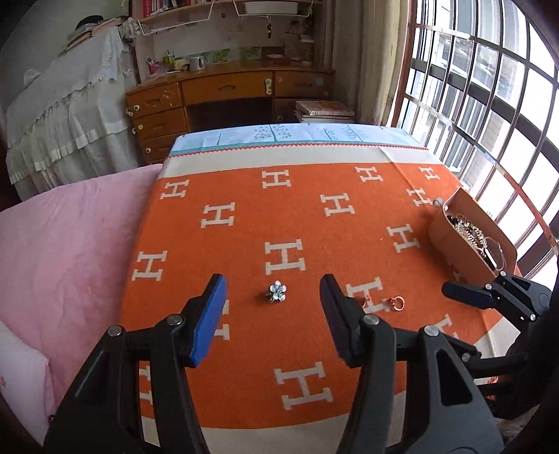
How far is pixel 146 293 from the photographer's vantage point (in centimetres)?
20.7

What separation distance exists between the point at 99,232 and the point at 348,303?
59.3 cm

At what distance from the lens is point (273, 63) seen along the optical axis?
1.09 metres

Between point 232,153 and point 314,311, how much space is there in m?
0.32

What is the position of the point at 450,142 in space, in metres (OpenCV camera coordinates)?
(0.690, -0.300, 0.585)

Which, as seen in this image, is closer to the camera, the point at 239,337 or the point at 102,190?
the point at 239,337

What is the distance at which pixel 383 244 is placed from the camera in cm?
25.5

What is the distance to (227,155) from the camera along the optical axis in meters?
0.40

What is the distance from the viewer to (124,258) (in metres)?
0.38

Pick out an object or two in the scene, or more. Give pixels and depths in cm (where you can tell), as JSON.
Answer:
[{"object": "ring", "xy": [397, 301]}, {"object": "barred window", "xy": [489, 104]}, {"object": "pink tray", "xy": [451, 241], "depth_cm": 21.9}, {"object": "orange H-pattern blanket", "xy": [296, 217], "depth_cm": 28.8}, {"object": "wooden desk", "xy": [227, 97], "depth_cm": 100.7}, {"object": "pink sheet", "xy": [70, 244]}]

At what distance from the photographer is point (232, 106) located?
1123mm

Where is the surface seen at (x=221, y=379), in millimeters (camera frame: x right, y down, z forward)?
(-48, 147, 152)

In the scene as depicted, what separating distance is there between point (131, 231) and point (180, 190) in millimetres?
227

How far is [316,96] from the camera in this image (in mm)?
1062

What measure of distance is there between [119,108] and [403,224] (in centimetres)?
145.9

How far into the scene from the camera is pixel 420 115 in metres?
0.73

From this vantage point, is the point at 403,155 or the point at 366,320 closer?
the point at 366,320

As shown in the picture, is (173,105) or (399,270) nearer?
(399,270)
